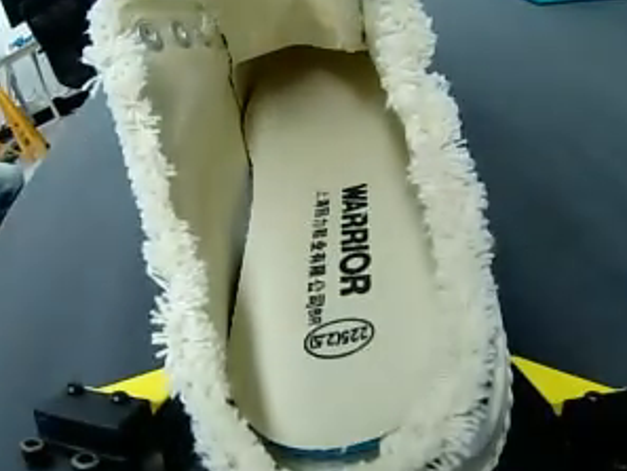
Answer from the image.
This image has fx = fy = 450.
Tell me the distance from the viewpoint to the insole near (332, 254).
4.3 in, roughly.
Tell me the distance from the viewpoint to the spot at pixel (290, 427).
3.2 in, roughly.
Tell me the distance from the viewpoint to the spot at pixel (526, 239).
5.5 in, roughly.
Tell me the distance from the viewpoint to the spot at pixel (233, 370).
3.8 in, roughly.
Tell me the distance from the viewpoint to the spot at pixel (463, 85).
9.1 in, roughly.
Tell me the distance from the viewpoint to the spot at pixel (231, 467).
2.6 in, roughly.
